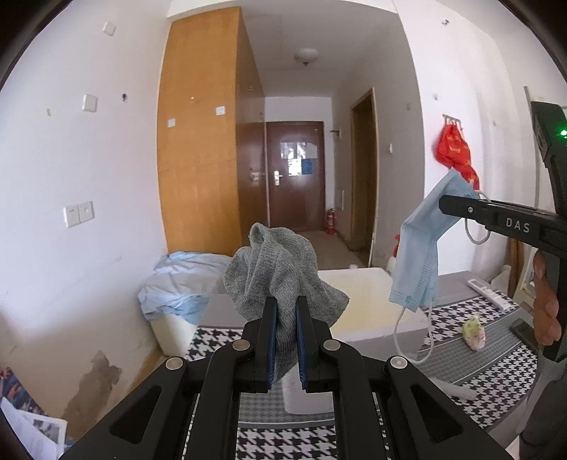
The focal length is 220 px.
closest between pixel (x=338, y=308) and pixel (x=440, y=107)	Pixel (x=338, y=308)
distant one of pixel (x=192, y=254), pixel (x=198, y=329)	Pixel (x=192, y=254)
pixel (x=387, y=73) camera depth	1338mm
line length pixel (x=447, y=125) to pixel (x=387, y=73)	779mm
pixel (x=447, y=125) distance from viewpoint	1061mm
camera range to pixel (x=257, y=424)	236mm
